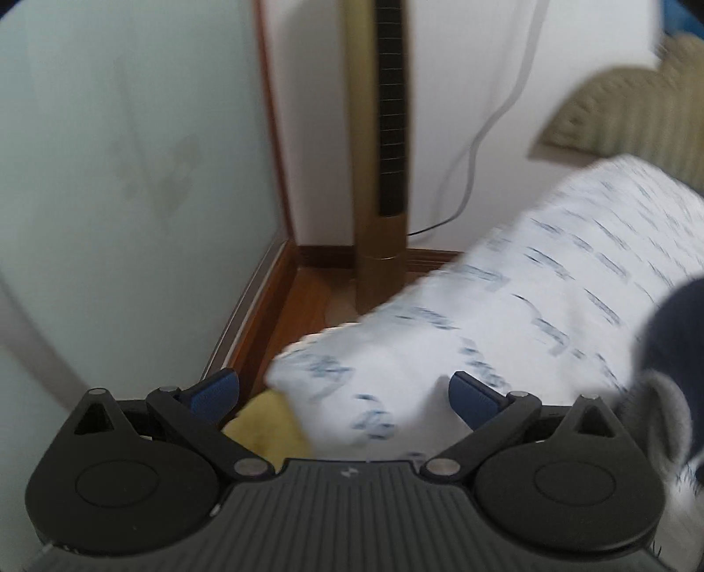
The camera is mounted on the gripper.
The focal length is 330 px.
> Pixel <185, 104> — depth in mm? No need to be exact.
449
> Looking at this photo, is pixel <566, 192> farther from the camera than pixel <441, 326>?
Yep.
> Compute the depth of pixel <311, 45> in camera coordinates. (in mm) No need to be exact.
650
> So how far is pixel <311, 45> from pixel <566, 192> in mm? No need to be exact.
687
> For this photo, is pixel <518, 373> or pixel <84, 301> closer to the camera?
pixel <518, 373>
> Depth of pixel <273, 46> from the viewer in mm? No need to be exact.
654
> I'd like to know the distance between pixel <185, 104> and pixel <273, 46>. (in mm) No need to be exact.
384
